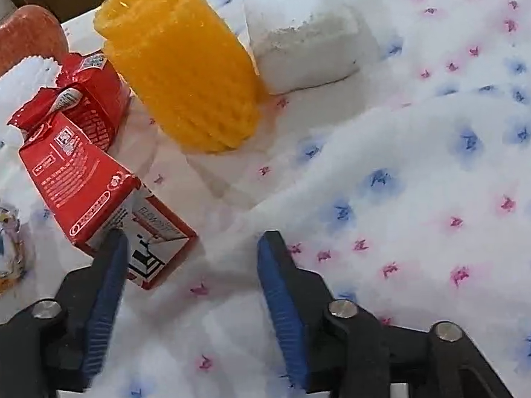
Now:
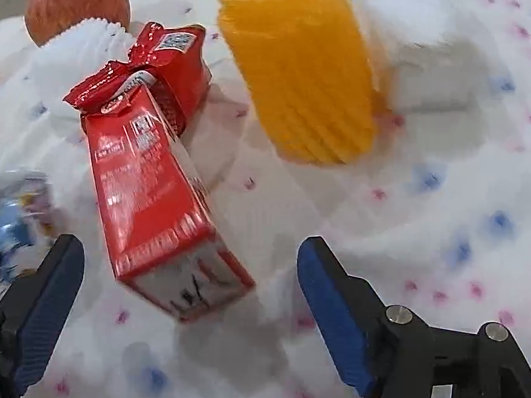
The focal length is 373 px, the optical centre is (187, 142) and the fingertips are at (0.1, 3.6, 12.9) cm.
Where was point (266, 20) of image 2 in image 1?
[137, 39]
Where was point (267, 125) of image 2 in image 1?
[165, 125]
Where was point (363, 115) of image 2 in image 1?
[240, 104]
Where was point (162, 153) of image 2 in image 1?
[84, 158]
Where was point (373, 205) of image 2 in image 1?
[259, 181]
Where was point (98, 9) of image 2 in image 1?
[36, 47]
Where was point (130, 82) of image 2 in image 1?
[59, 101]
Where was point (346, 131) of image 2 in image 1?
[226, 121]
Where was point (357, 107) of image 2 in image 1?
[231, 98]
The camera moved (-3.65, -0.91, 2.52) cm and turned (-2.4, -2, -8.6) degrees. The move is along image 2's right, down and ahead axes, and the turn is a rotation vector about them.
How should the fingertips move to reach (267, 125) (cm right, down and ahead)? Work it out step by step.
Match in image 1: (165, 125)
Lens distortion: small
Corrected for the turn = (165, 125) rotated by (2.4, 2, 8.6) degrees = (182, 107)
Parallax in x = 182 - 267 = -85 px
Pixels from centre = 182 - 187 = -5 px
Depth = (focal length * move right - pixels from centre * move ahead) / parallax = (373 * (-3.65) - (-5) * 2.52) / (-85) = (-1361.45 - (-12.6)) / (-85) = -1348.85 / (-85) = 15.9 cm
Right of the camera = (x - centre x) * depth / focal length = (267 - 187) * 15.9 / 373 = 3.4 cm
Down from the camera = (y - centre y) * depth / focal length = (125 - 142) * 15.9 / 373 = -0.7 cm
Offset = (right, down, depth) - fingertips = (3.4, -0.7, 15.9) - (0.1, 3.6, 12.9) = (3.3, -4.3, 3.0) cm
Is that point where the fingertips would close? no
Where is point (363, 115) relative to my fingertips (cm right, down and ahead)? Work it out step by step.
Match in image 1: (240, 104)
Lens distortion: too large to triangulate
Depth by eye: about 13.3 cm
Right of the camera: about 6.8 cm
Down from the camera: about -1.1 cm
Offset = (right, down, depth) - fingertips = (6.8, -1.1, 13.3) - (0.1, 3.6, 12.9) = (6.7, -4.7, 0.4) cm
Is that point where the fingertips would close? no
